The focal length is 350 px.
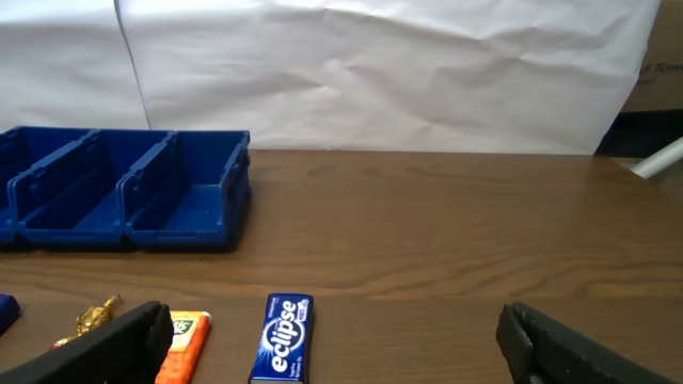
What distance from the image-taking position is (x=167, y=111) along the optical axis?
0.57 metres

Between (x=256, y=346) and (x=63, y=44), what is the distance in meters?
0.54

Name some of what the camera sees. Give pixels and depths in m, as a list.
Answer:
- gold candy (99, 314): 0.287 m
- blue pack (283, 338): 0.260 m
- blue tray (129, 192): 0.344 m
- white sheet (374, 75): 0.559 m
- orange box (190, 333): 0.269 m
- table (459, 235): 0.418 m

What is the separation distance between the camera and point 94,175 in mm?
437

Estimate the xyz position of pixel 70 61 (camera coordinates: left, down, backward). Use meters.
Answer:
(0.411, -0.205, -0.530)

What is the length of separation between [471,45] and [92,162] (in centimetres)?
55.9

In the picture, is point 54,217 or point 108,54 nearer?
point 54,217

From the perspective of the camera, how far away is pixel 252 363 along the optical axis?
266mm

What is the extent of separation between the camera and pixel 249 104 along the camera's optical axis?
573 millimetres

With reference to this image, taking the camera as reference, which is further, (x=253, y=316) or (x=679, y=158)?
(x=679, y=158)

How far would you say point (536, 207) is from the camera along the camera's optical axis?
482 millimetres

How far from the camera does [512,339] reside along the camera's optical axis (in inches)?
3.69

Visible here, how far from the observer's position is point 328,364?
0.27 metres

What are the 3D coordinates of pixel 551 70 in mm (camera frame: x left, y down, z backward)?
(-346, -204, -568)

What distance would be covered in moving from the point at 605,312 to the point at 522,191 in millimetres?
231

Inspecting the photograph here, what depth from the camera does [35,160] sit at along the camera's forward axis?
1.524 feet

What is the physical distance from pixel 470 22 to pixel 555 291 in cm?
40.1

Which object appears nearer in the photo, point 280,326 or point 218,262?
point 280,326
